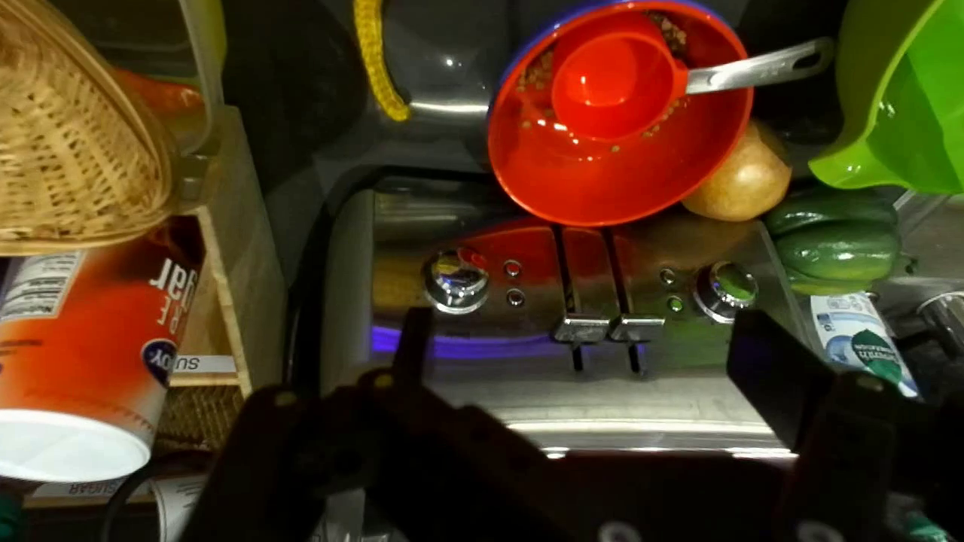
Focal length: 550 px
<question>Write the position of the toaster relative to the camera as x, y, z, in mm, using the axes x right, y down, z forward.</question>
<answer>(23, 56, 284)</answer>
<question>Determine the vector, in mm, from the camera's origin to the red measuring cup, with components along x right, y down, z forward.</question>
<answer>(66, -103, 303)</answer>
<question>Express the location of the round chrome knob relative to the camera as a 3D vector in mm, with the axes being x right, y down, z forward.</question>
<answer>(-14, 5, 289)</answer>
